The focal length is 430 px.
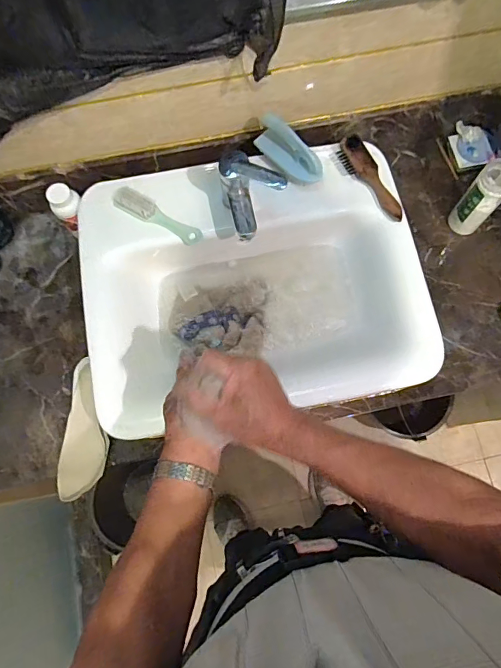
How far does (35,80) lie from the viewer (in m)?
0.592

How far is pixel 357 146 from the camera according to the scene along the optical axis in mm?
729

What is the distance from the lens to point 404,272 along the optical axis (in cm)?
70.3

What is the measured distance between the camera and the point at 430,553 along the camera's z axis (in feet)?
1.263

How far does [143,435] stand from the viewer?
2.125 feet

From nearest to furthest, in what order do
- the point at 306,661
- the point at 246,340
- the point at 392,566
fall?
the point at 306,661, the point at 392,566, the point at 246,340

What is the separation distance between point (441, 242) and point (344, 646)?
0.720 meters

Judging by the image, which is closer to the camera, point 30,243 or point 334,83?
point 334,83

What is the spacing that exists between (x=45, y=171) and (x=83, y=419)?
1.425 ft

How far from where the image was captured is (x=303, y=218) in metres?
0.771

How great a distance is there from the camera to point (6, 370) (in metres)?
0.782

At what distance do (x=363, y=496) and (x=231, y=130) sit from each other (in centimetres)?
64.6

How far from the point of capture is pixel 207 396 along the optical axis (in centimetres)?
45.5

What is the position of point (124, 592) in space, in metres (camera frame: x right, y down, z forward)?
(-0.111, 0.229, 0.384)

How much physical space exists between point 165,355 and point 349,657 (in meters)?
0.553

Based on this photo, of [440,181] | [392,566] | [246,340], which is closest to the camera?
[392,566]

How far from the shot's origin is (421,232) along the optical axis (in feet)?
2.658

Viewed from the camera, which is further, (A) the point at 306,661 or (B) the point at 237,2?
(B) the point at 237,2

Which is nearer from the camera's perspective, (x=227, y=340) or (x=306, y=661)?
(x=306, y=661)

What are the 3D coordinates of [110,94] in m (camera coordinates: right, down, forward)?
(-0.203, -0.350, 0.653)

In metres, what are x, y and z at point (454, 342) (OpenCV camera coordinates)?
(0.363, 0.016, 0.756)

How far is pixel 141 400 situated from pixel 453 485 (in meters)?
0.456

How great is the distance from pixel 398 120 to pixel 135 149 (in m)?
0.483
